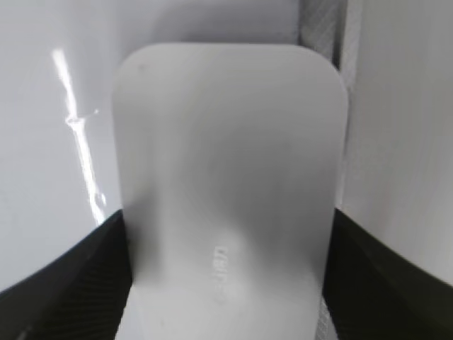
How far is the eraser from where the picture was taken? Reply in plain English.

Its depth is about 101 millimetres.

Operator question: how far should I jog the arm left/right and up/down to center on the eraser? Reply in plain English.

You'd go 2 millimetres to the right and 24 millimetres up.

